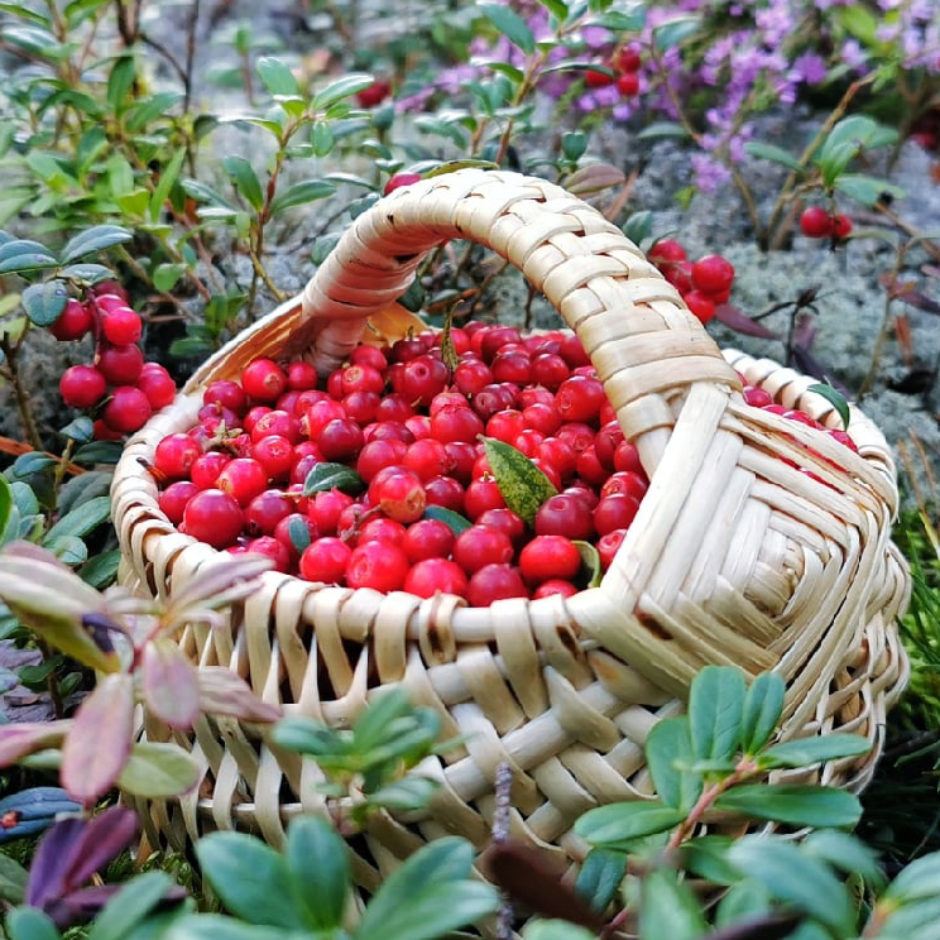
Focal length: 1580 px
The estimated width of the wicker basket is 0.105 metres.
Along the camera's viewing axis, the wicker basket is 0.230 metres out.
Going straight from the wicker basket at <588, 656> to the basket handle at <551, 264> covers 0.066 metres.
